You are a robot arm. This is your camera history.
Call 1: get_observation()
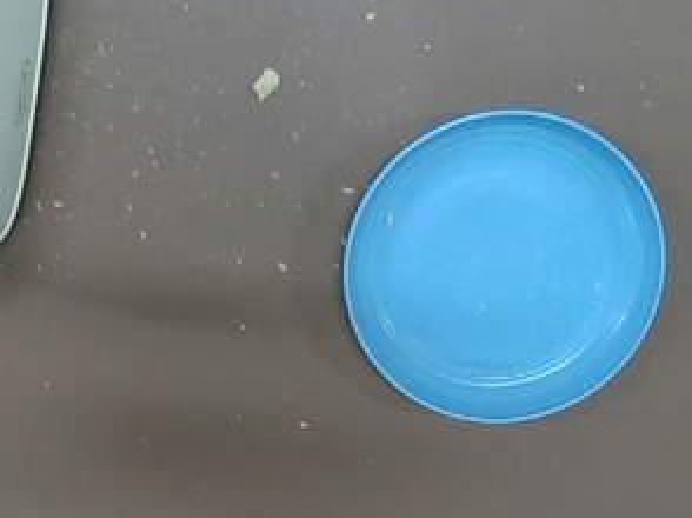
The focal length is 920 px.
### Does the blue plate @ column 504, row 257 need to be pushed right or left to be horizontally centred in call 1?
left

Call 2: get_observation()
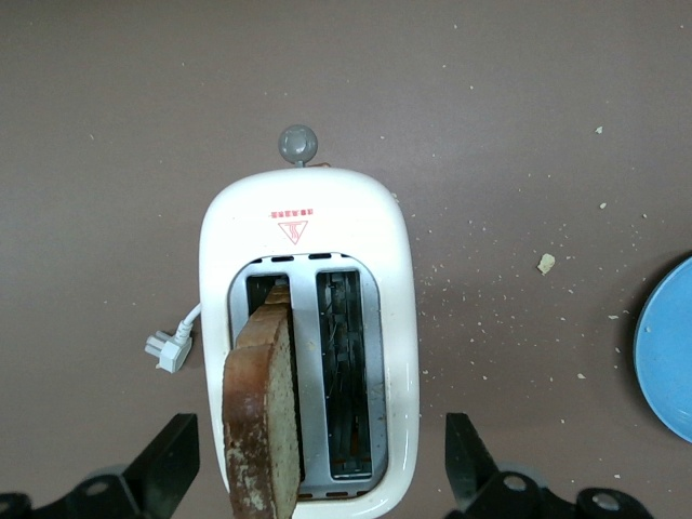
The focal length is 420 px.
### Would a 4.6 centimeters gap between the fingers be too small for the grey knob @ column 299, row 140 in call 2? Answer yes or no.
no

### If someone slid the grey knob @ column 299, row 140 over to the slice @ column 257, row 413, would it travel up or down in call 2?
down

